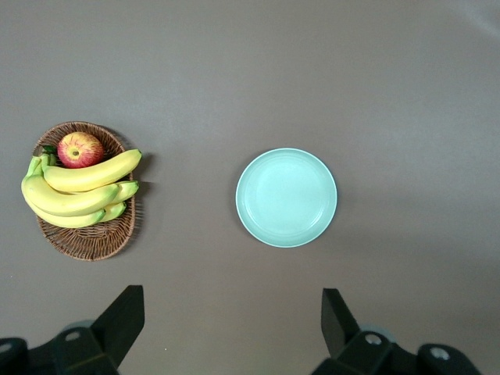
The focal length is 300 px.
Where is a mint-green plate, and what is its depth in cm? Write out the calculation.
Position in the image: (287, 189)
Edges: (236, 198), (336, 198)
Span in the image = 336 − 236 = 100 px
Actual span ≈ 19.7 cm
Distance = focal length × actual span / span in the image = 300 × 19.7 / 100 = 59.1 cm
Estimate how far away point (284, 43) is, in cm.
58.0
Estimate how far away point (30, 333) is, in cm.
67.5
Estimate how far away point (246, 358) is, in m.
0.671
